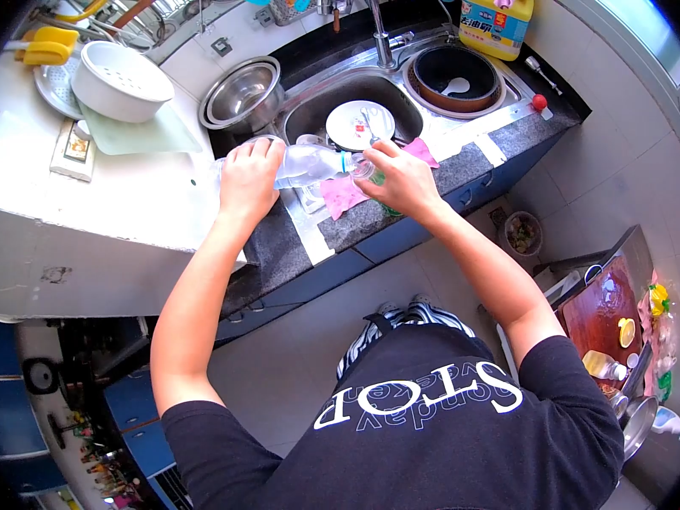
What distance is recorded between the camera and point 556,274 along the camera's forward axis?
35.73 inches

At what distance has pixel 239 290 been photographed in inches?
24.38

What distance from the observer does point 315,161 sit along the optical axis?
34.3 centimetres

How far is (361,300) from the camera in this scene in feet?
4.151

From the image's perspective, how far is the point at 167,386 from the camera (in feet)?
0.686

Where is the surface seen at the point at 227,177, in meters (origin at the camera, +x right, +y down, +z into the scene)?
(-0.147, -0.102, 0.311)

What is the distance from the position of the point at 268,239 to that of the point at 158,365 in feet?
1.407

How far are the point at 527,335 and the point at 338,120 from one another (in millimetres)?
713

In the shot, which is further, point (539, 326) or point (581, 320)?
point (581, 320)

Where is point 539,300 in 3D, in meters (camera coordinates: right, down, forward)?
(0.256, 0.058, 0.261)

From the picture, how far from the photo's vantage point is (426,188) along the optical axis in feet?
1.066

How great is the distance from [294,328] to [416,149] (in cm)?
92.9

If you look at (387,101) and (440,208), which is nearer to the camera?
(440,208)

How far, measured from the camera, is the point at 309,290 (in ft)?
4.201

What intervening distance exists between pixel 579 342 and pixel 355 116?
0.856m

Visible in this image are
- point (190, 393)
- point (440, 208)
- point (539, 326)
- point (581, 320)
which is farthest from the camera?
point (581, 320)

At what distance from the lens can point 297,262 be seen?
595 millimetres

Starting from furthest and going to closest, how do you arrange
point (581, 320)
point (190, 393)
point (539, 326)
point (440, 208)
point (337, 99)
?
point (337, 99) > point (581, 320) > point (440, 208) > point (539, 326) > point (190, 393)

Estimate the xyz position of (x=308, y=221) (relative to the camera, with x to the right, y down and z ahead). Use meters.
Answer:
(-0.074, -0.077, 0.603)

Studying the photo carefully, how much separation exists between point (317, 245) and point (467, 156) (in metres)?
0.412

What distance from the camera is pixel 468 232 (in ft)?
1.022

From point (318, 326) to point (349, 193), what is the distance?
0.749 meters
